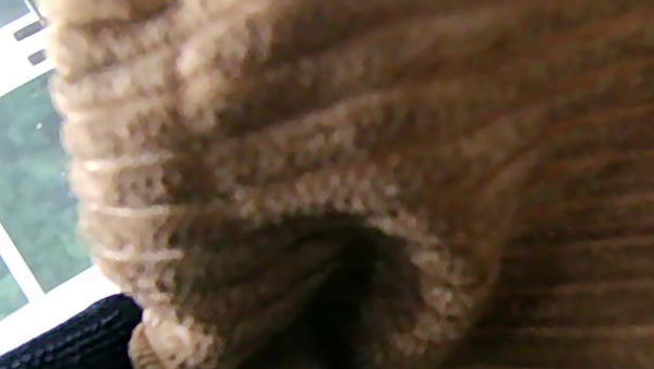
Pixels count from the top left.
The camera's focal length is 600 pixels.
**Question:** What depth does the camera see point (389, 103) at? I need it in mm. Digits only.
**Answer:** 51

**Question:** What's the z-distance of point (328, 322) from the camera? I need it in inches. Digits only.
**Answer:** 2.5

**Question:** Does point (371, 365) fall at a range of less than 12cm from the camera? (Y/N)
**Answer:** Y

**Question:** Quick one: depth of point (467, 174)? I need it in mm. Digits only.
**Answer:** 53

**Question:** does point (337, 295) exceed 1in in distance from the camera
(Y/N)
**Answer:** Y

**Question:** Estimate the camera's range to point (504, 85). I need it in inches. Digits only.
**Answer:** 2.1

